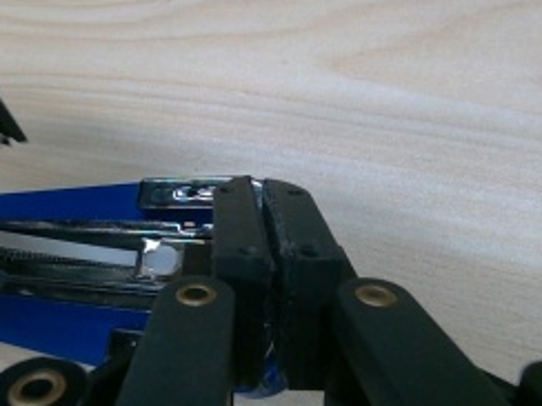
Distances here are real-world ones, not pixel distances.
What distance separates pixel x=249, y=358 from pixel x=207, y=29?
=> ~5.7 inches
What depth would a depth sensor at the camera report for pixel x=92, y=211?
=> ~5.3 inches
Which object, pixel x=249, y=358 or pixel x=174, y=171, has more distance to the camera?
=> Pixel x=174, y=171
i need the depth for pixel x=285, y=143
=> ~6.0 inches
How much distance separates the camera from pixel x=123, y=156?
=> ~6.7 inches
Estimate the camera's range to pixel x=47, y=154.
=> ~7.2 inches
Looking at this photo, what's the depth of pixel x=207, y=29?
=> ~7.2 inches
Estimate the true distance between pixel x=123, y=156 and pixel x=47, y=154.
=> ~1.5 inches
